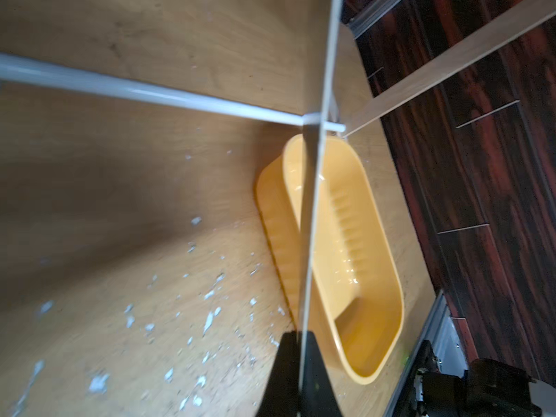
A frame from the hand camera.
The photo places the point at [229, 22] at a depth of 305 mm.
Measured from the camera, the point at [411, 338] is 430 mm away.
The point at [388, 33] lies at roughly 590 mm from the camera.
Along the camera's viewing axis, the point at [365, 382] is 212 mm out.
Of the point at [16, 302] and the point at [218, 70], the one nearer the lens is the point at [16, 302].
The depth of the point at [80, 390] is 143 mm.
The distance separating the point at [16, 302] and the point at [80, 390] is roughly 59 mm.
